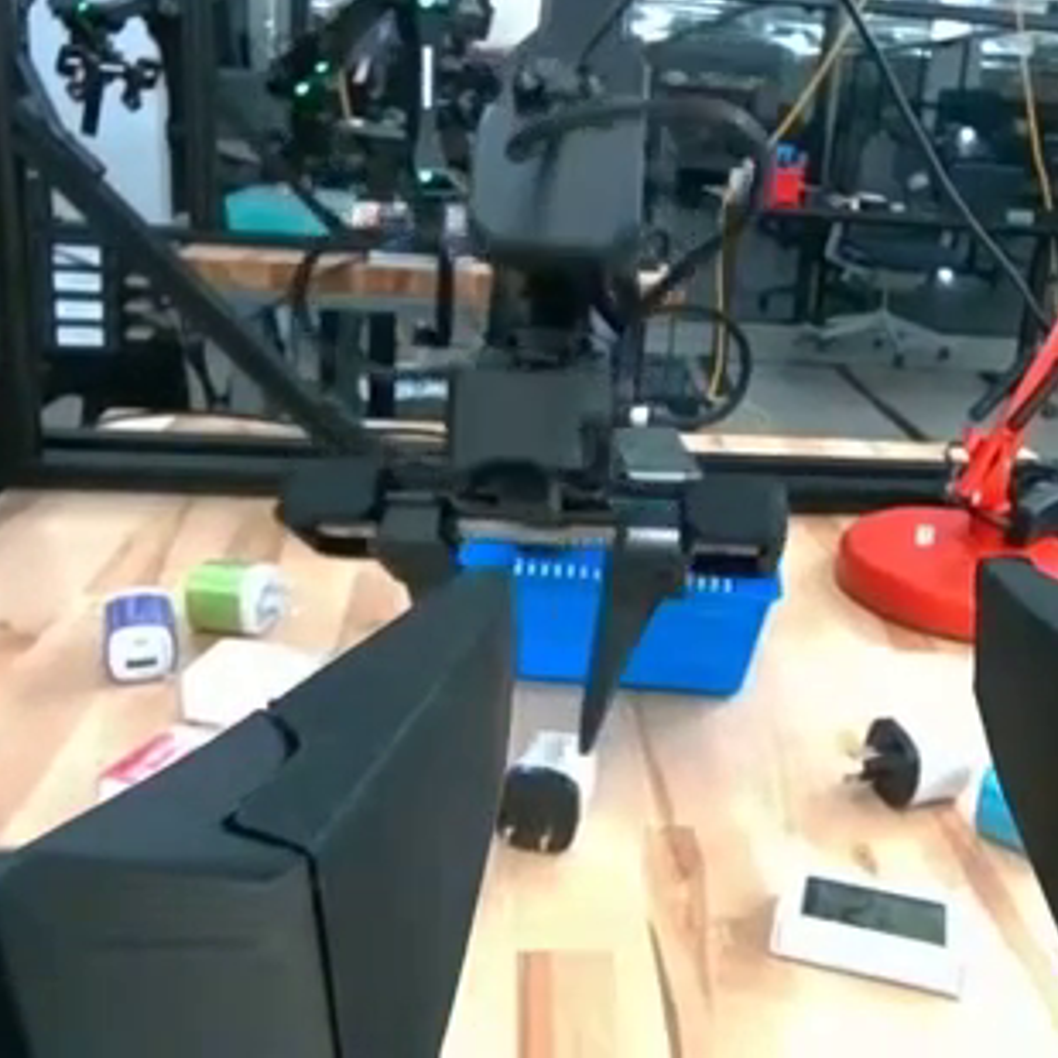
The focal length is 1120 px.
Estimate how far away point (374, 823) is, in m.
0.067
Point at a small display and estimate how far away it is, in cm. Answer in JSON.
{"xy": [840, 902], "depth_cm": 36.6}
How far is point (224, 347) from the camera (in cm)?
68.8
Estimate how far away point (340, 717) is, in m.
0.073
